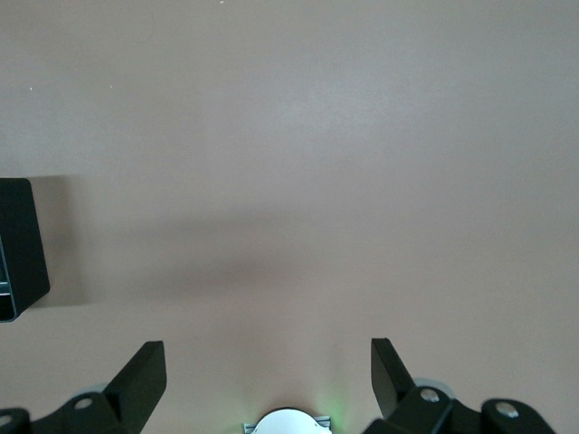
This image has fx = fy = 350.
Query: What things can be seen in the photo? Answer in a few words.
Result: Black gripper fingers, a dark boxy object, a white rounded part and a plain surface
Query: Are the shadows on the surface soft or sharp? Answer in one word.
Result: Soft
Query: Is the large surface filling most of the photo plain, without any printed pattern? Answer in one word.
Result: Yes
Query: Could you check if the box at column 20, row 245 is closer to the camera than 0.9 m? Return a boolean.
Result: True
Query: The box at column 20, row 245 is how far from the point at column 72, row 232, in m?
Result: 0.088 m.
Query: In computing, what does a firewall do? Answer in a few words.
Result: Filters network traffic
